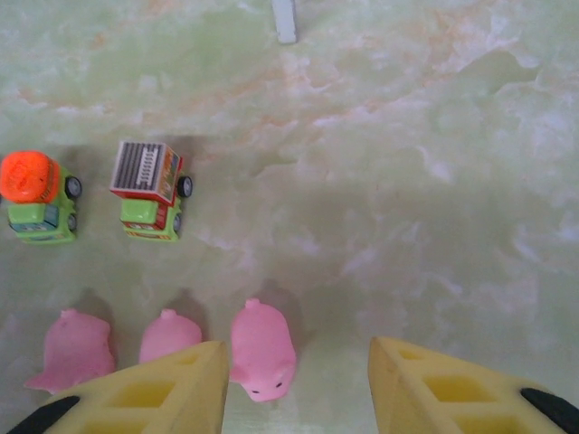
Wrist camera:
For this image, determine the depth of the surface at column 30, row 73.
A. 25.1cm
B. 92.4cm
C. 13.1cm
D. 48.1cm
A
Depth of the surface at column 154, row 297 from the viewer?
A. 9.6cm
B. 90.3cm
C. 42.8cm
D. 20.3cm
D
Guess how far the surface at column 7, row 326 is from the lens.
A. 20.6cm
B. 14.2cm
A
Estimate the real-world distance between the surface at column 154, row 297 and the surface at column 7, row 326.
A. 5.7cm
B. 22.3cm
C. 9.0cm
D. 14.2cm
C
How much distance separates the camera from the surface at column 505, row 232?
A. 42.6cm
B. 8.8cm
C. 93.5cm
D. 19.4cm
D
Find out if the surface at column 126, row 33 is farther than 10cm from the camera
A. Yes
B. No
A
